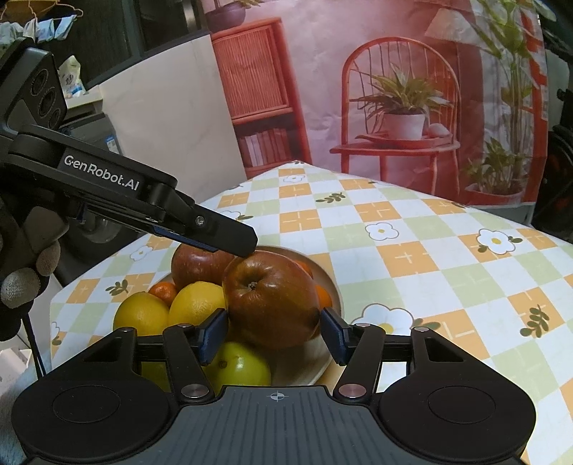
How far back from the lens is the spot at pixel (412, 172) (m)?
about 0.771 meters
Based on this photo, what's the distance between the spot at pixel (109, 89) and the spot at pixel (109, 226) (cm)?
about 66.4 centimeters
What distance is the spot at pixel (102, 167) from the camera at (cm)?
about 8.6 centimeters
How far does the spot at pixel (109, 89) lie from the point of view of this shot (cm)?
about 90.7 centimeters
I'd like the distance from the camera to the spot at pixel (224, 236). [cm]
about 14.2 centimeters
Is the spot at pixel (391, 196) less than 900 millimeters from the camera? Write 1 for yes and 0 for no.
1
